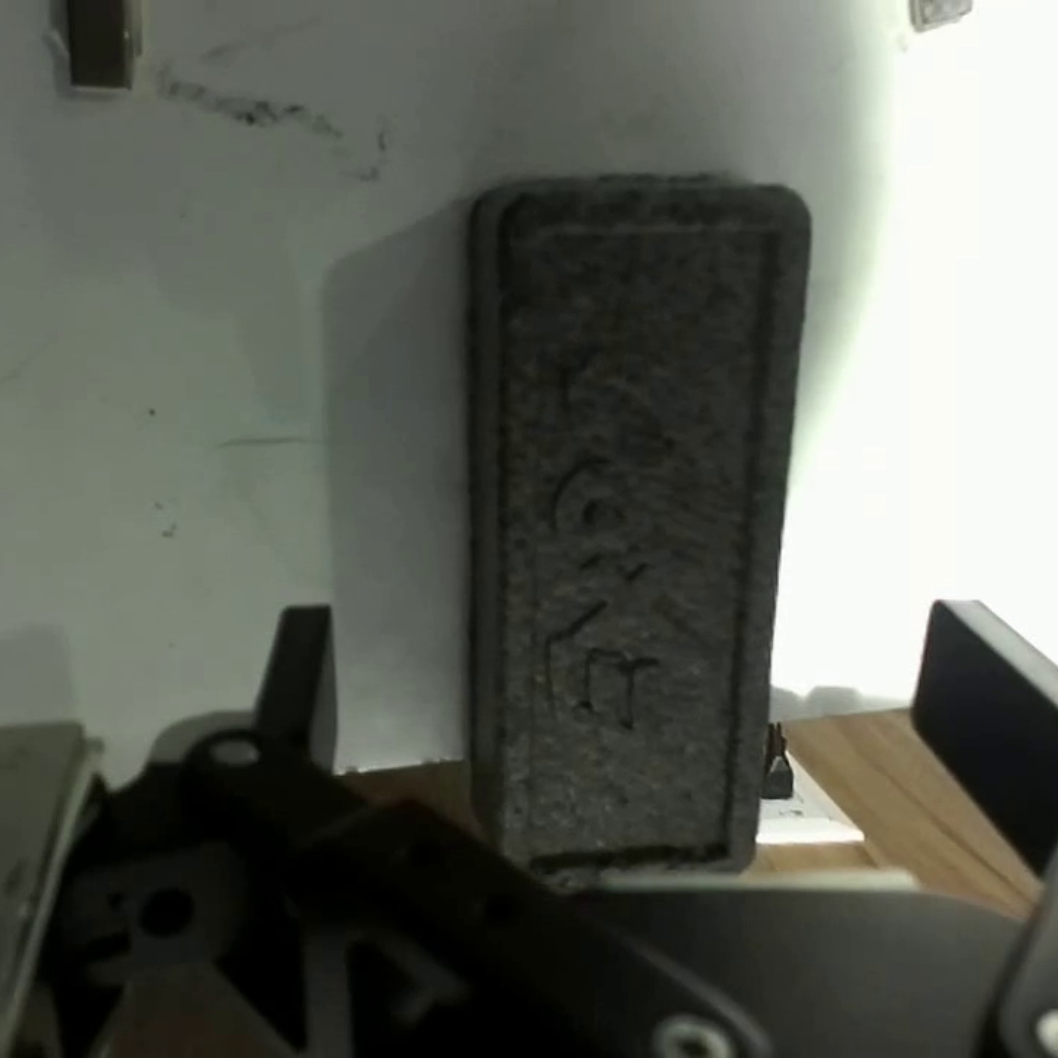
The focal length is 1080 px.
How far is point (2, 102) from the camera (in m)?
0.182
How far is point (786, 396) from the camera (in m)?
0.186
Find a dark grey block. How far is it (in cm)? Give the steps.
Pixel: (638, 274)
Opposite edges: (473, 529), (781, 529)
Size in pixels = 781 - 473 = 308 px
True size ~ 5.4 cm
Depth = focal length * true size / size in pixels = 1080 * 5.4 / 308 = 18.9 cm
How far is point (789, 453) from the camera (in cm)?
18.9
